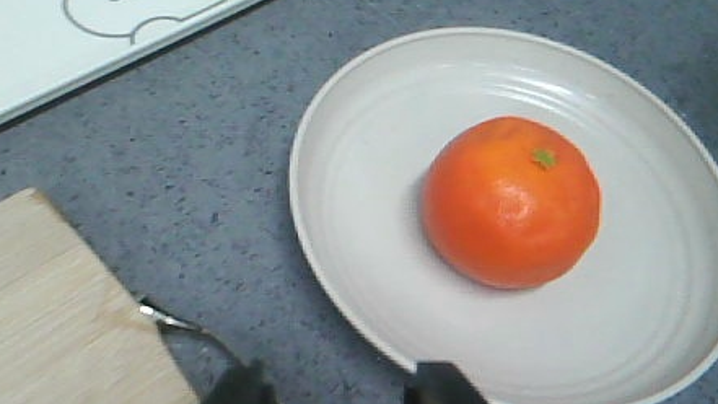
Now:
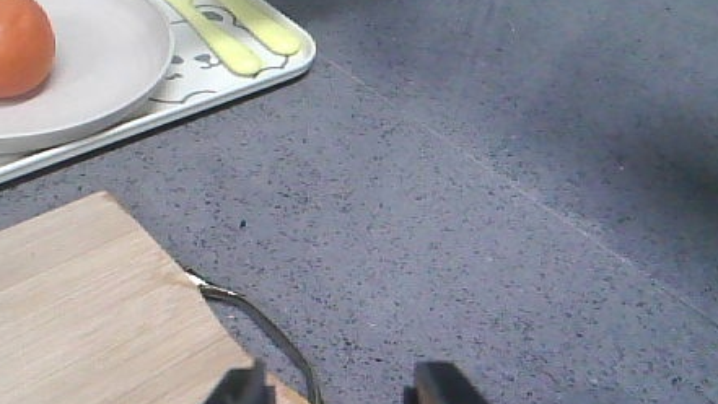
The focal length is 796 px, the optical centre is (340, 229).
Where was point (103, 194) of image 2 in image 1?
[30, 193]
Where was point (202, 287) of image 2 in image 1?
[163, 324]
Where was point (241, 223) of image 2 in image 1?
[212, 217]
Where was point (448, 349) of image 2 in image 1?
hidden
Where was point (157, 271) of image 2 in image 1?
[103, 308]
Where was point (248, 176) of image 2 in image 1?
[220, 144]
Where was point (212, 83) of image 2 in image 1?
[170, 5]
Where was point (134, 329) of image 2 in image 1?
[76, 398]
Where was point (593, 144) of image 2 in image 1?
[647, 77]
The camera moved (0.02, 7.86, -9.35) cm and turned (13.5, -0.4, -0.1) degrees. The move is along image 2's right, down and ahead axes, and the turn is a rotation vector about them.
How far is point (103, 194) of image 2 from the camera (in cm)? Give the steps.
In image 1: (30, 193)
Lens distortion: small
Without the rotation = (30, 193) rotated by (-13.5, 0.4, 0.1) degrees = (31, 382)
Shift in y = 382 - 194 = 188 px
Pixels from centre = 382 - 229 = 153 px
Depth = (focal length * move down - pixels from centre * move ahead) / shift = (796 * 7.86 - 153 * (-9.35)) / 188 = (6256.56 - (-1430.55)) / 188 = 7687.11 / 188 = 40.9 cm
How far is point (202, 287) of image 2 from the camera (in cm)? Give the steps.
In image 1: (163, 324)
Lens distortion: small
Without the rotation = (163, 324) rotated by (-13.5, 0.4, 0.1) degrees = (158, 523)
Shift in y = 523 - 287 = 236 px
Pixels from centre = 523 - 229 = 294 px
Depth = (focal length * move down - pixels from centre * move ahead) / shift = (796 * 7.86 - 294 * (-9.35)) / 236 = (6256.56 - (-2748.9)) / 236 = 9005.46 / 236 = 38.2 cm
